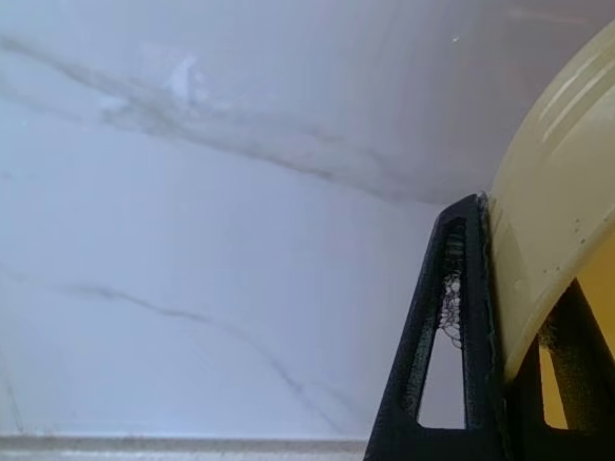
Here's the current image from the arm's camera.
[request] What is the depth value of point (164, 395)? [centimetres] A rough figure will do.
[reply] Approximately 49 centimetres
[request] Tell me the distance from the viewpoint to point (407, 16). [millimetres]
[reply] Approximately 354 millimetres
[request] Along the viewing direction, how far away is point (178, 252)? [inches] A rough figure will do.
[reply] Approximately 17 inches
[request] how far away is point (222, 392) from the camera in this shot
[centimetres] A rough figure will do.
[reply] Approximately 49 centimetres
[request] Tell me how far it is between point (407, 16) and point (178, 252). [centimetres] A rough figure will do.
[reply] Approximately 20 centimetres
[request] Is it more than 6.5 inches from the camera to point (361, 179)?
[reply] Yes
